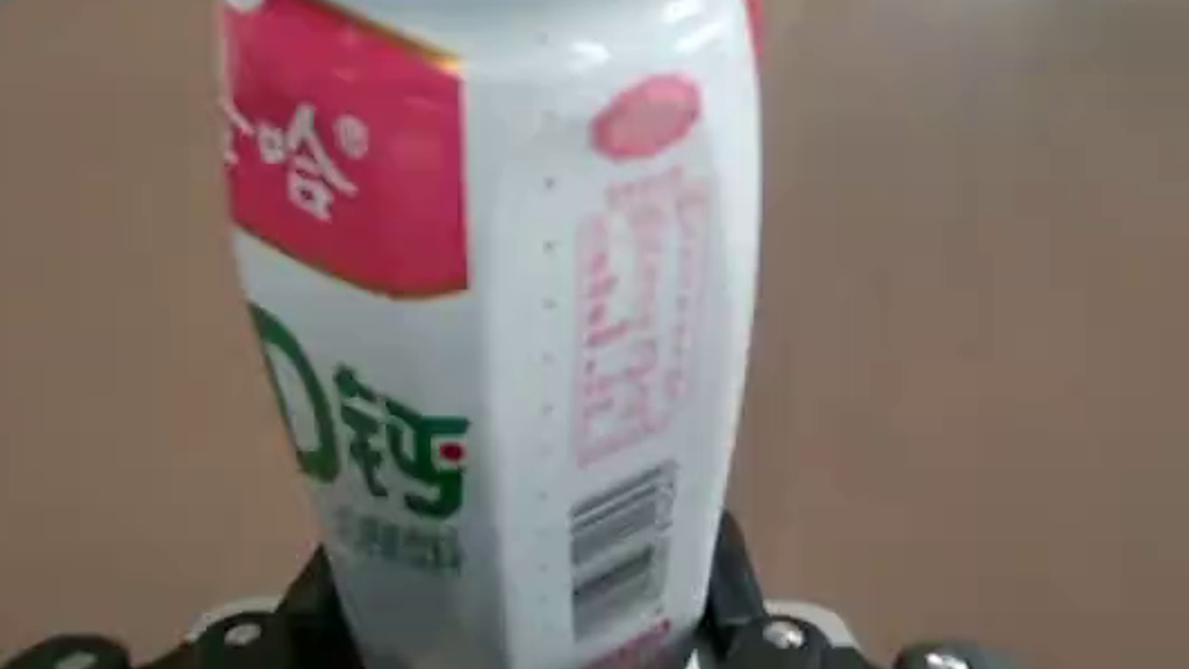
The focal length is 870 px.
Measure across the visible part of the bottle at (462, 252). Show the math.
Actual size: about 5.0 cm
Edges: (236, 257), (754, 246)
Apparent size = sqrt((754 - 236)^2 + (257 - 246)^2) = 518 px
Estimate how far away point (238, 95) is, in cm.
7.3
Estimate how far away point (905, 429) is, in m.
0.24
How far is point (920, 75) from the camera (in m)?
0.40
